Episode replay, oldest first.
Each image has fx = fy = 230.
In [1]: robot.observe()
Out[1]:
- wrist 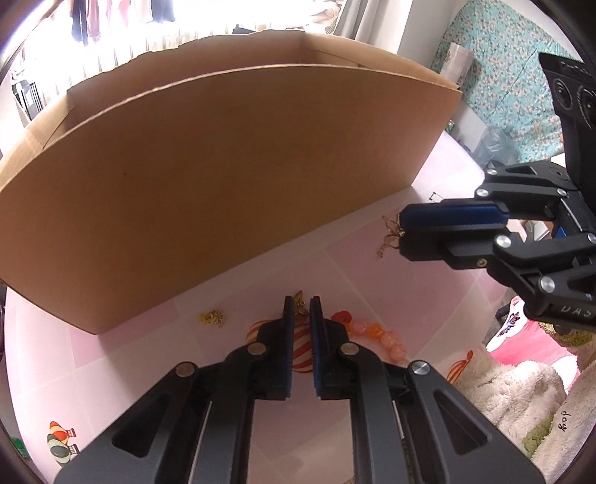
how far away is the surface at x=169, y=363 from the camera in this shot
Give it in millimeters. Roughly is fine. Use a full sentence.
The range from the camera to the surface at x=169, y=363 is 93mm.
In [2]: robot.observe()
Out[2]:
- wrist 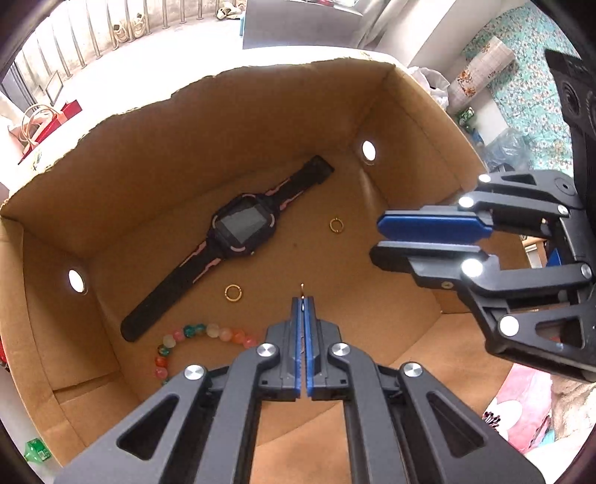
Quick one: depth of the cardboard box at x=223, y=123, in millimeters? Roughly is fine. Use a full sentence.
Judging by eye, the cardboard box at x=223, y=123 is 115mm from the camera.
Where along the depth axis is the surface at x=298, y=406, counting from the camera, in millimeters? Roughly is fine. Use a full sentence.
The surface at x=298, y=406 has a depth from the camera of 165mm.
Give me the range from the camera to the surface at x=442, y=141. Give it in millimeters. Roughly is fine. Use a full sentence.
In this image, the depth of the surface at x=442, y=141 is roughly 123mm.
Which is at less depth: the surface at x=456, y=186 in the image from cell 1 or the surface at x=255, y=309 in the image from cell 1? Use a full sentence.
Comparing the surface at x=456, y=186 in the image from cell 1 with the surface at x=255, y=309 in the image from cell 1, the nearer to the camera is the surface at x=255, y=309 in the image from cell 1.
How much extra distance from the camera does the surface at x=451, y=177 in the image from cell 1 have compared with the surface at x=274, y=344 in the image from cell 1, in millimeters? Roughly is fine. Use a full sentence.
Taking the surface at x=274, y=344 in the image from cell 1 as the reference, the surface at x=451, y=177 in the image from cell 1 is farther away by 137mm.
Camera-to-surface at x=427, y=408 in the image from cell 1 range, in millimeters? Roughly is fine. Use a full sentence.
The depth of the surface at x=427, y=408 in the image from cell 1 is 44mm.
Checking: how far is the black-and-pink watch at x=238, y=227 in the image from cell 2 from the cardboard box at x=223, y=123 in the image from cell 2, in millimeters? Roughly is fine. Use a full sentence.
The 3D distance between the black-and-pink watch at x=238, y=227 in the image from cell 2 and the cardboard box at x=223, y=123 in the image from cell 2 comes to 75mm.
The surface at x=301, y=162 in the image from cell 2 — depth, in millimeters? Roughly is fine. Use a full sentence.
From where the picture was taken, the surface at x=301, y=162 in the image from cell 2 is about 198mm away.
